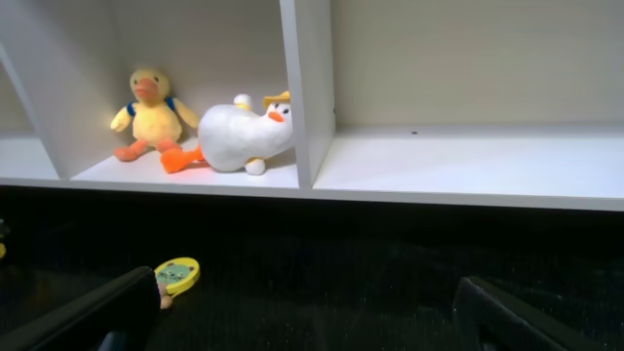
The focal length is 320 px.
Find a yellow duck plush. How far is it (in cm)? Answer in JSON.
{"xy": [150, 112], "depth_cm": 43.4}
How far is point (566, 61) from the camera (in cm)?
39.3
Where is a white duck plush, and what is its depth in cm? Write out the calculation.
Pixel: (243, 136)
Opposite edges: (224, 106), (228, 171)
Apparent span = sqrt((228 - 224)**2 + (171 - 106)**2) = 65 px
Actual span ~ 7.1 cm
Distance = focal length * actual span / apparent span = 320 * 7.1 / 65 = 35.0 cm
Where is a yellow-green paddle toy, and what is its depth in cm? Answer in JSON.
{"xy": [176, 276], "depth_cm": 33.5}
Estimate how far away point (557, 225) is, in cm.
36.6
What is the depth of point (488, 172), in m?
0.31
